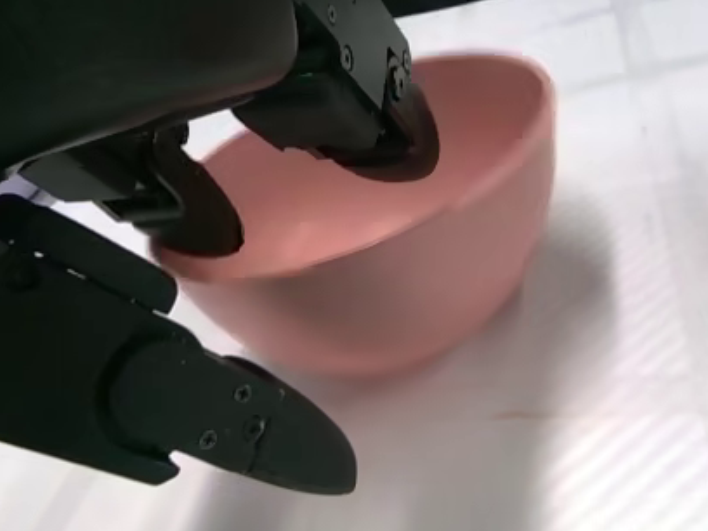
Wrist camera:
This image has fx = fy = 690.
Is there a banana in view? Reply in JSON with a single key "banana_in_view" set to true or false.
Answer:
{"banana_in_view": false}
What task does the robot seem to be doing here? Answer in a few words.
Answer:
Gripping or handling a pink bowl
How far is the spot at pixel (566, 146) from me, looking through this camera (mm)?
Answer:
265
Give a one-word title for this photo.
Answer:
Gripper
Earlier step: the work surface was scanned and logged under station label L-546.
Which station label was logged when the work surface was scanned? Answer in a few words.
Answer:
Station label L-546
